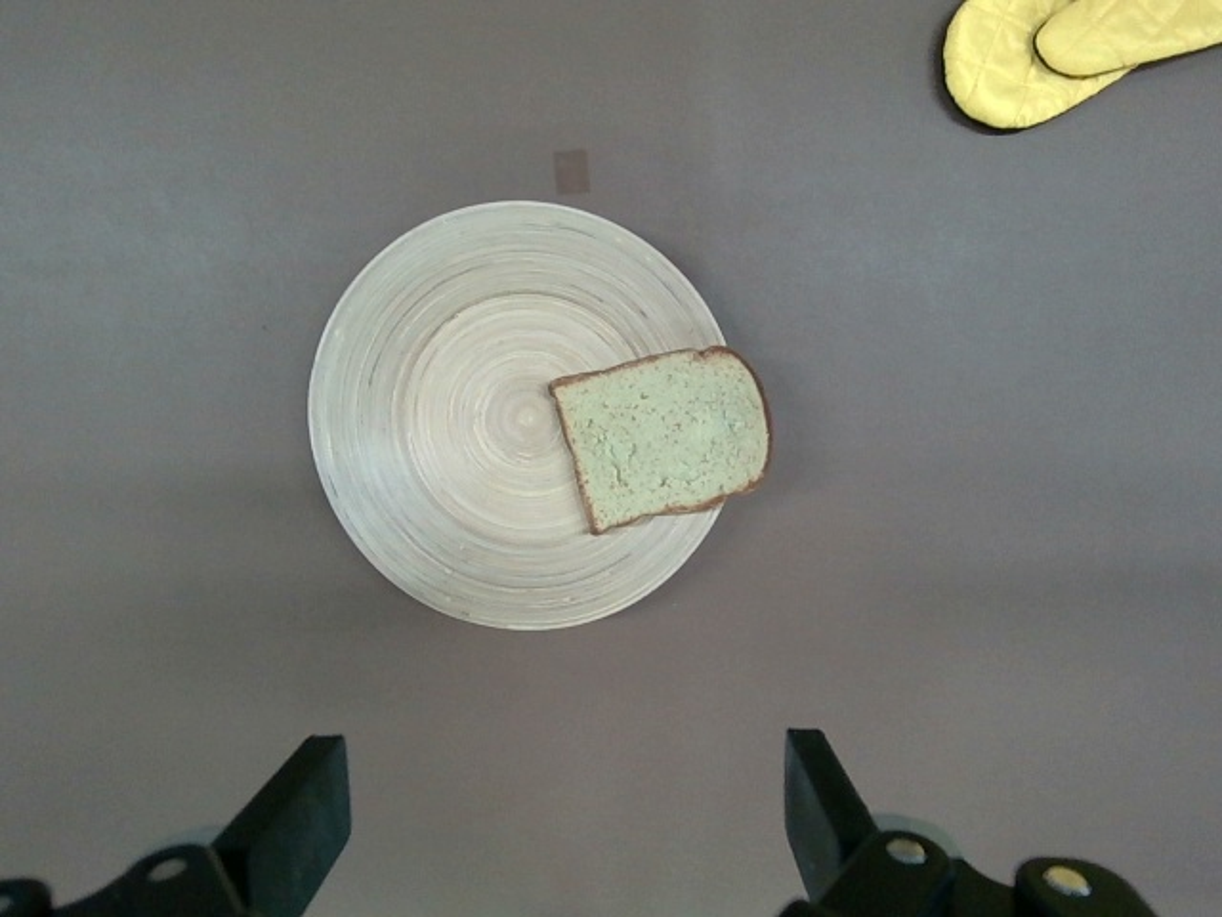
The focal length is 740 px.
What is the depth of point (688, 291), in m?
0.505
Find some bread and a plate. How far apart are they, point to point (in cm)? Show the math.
Bread: at (669, 430), depth ~ 50.9 cm
Plate: at (443, 459), depth ~ 55.0 cm
Offset in the image plane ~ 16.5 cm
Depth offset = 55.0 - 50.9 = 4.1 cm
Total distance = sqrt(offset in the image plane**2 + depth offset**2) = sqrt(16.5**2 + 4.1**2) = 17.0 cm
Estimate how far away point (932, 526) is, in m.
0.570
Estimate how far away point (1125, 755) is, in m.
0.604
